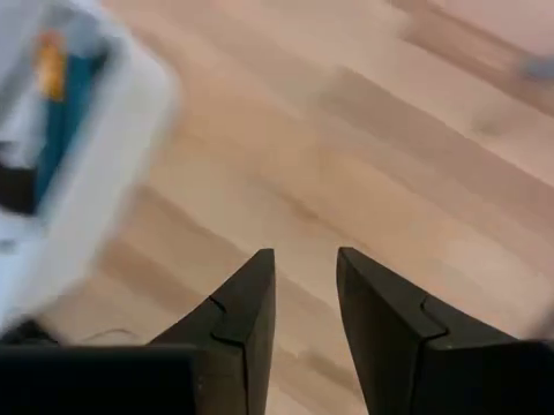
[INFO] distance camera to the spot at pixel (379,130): 23.9 cm
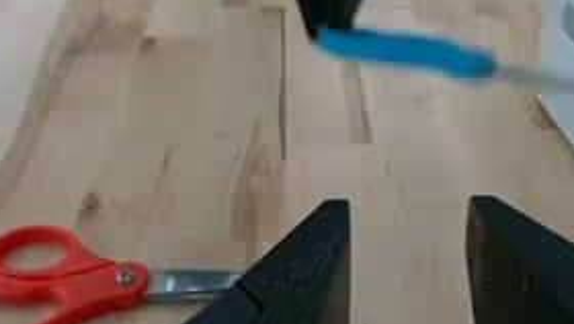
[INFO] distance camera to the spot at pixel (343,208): 10.3 cm
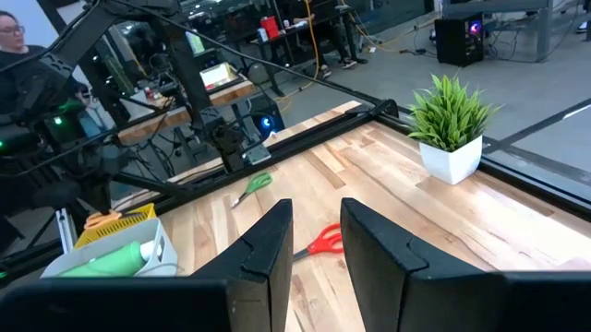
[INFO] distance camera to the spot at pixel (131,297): 3.4 cm
